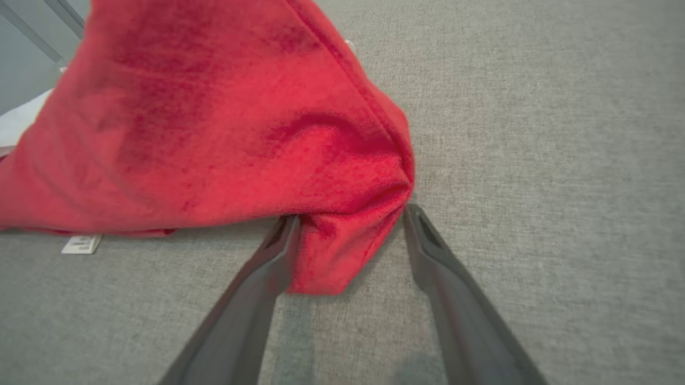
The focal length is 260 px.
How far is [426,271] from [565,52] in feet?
0.502

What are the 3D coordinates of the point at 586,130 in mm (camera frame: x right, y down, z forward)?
(107, -27, 111)

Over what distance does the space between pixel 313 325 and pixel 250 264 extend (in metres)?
0.037

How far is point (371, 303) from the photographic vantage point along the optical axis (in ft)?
0.314

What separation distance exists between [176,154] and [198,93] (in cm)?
2.3

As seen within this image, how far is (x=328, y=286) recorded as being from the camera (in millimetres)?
93

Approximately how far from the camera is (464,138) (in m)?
0.122

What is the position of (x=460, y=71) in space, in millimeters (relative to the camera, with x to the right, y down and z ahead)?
(67, -67, 146)

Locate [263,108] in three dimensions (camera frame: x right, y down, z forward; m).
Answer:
(-0.025, -0.026, 0.083)

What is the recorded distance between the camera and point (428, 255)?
0.081 meters

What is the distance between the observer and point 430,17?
18.7 centimetres

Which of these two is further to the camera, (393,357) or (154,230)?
(154,230)

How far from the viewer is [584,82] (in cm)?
12.6

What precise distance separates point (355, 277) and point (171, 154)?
8.0 cm

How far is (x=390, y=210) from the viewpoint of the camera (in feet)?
0.306

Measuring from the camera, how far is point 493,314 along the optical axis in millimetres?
62

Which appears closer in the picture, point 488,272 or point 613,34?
point 488,272

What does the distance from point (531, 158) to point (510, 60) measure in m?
0.070

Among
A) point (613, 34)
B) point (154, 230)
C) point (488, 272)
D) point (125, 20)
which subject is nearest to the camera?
point (125, 20)

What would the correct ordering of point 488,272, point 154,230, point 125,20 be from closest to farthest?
point 125,20, point 488,272, point 154,230

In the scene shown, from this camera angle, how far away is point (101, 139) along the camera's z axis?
0.287 feet

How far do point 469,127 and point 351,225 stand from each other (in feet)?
0.260
